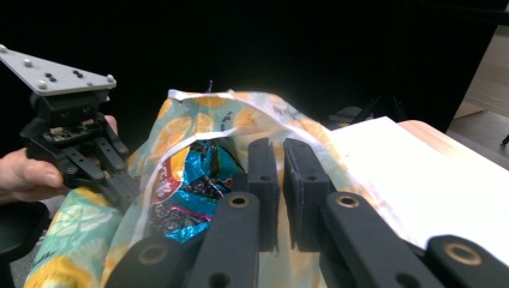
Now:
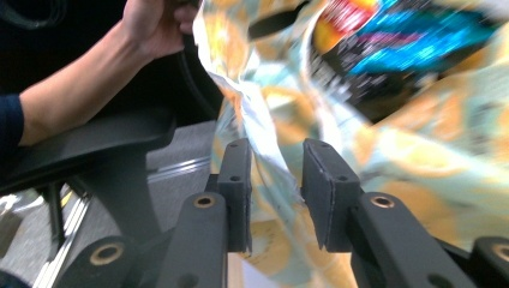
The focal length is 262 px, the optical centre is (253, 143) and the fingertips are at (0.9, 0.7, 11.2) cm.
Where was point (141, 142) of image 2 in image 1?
[3, 252]
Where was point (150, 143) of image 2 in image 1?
[12, 251]
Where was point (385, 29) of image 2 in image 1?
[185, 203]
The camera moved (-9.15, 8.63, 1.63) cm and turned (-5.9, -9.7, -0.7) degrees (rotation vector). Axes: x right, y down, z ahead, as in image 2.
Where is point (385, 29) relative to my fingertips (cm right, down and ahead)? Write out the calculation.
Match in image 1: (185, 203)
Lens distortion: small
Corrected for the turn = (185, 203) rotated by (5.9, 9.7, 0.7) degrees = (231, 173)
Parallax in x = 231 - 385 = -154 px
Pixels from centre = 231 - 253 = -22 px
Depth = (focal length * move right - pixels from centre * move ahead) / parallax = (262 * (-9.15) - (-22) * 1.63) / (-154) = (-2397.3 - (-35.86)) / (-154) = -2361.44 / (-154) = 15.3 cm
Right of the camera = (x - centre x) * depth / focal length = (385 - 253) * 15.3 / 262 = 7.7 cm
Down from the camera = (y - centre y) * depth / focal length = (29 - 143) * 15.3 / 262 = -6.7 cm
From the fingertips = (right, down, depth) - fingertips = (7.7, -6.7, 15.3) - (0.9, 0.7, 11.2) = (6.8, -7.4, 4.1) cm
If I closed now, would that point be between the fingertips? no
